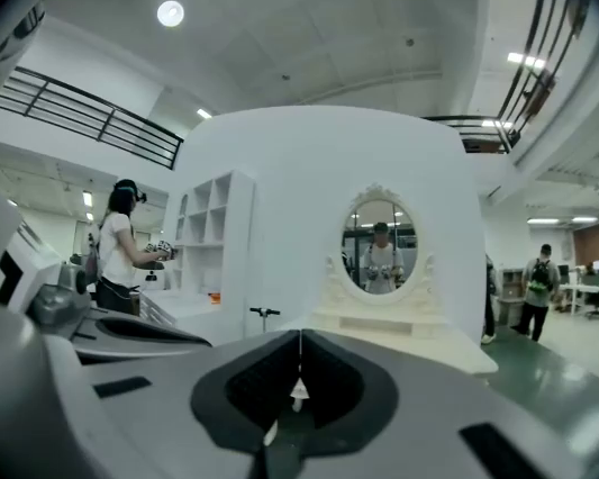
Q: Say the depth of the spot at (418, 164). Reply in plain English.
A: It's roughly 85.9 centimeters from the lens.
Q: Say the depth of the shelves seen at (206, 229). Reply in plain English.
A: It's roughly 134.0 centimeters from the lens.
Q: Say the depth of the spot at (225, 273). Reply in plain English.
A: It's roughly 118.0 centimeters from the lens.
